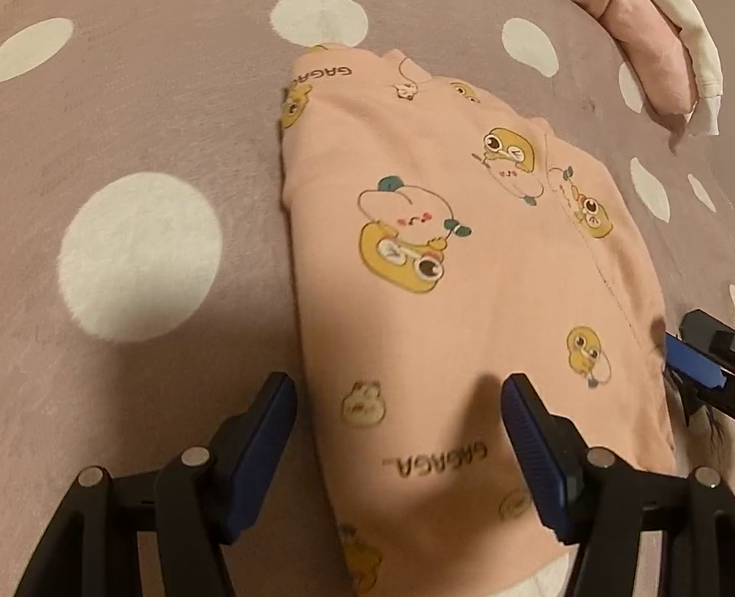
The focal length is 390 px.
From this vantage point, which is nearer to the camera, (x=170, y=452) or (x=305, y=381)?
(x=170, y=452)

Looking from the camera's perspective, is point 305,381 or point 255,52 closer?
point 305,381

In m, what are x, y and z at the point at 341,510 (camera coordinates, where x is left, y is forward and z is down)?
(0.009, 0.106, 0.065)

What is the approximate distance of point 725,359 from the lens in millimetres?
118

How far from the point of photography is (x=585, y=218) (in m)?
0.175

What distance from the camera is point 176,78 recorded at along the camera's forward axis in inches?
6.05

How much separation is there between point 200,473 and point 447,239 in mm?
109

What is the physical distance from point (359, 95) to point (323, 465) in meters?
0.143

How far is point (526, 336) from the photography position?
0.134m

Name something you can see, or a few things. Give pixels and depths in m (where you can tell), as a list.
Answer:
- dotted mauve blanket [85,120]
- folded pink garment [453,273]: 0.132 m

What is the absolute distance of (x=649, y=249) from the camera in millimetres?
234

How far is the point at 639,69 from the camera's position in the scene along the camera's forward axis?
32.7 centimetres

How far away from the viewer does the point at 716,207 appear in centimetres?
36.5

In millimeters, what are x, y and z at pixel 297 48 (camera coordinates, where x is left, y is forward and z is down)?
(44, 191, -145)

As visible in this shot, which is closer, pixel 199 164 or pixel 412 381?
pixel 412 381

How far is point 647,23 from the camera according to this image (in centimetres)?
26.7

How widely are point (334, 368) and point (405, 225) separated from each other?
0.055 m

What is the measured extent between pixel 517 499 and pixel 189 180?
0.166 metres
